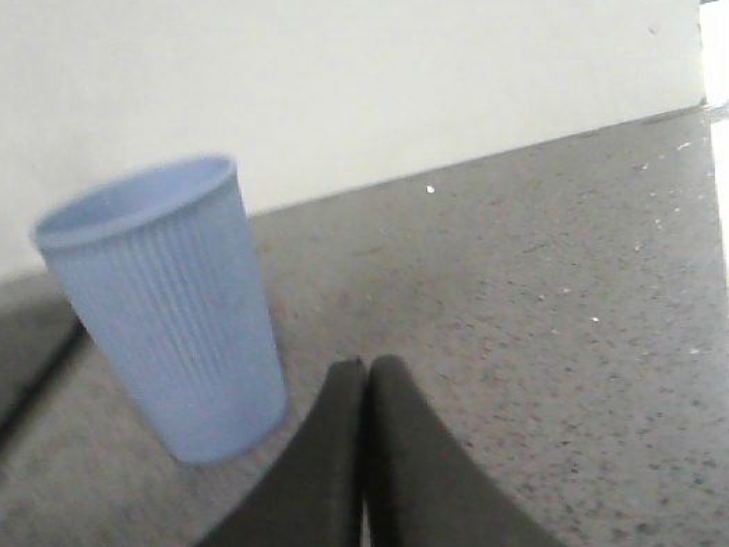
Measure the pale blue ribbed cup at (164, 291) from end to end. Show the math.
Real span ≈ 13.0 cm
Endpoints: (126, 177), (220, 458)
Apparent span = √((220 − 126)² + (458 − 177)²) = 296 px
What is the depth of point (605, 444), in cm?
23.1
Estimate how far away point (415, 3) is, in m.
0.53
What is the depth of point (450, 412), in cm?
26.4
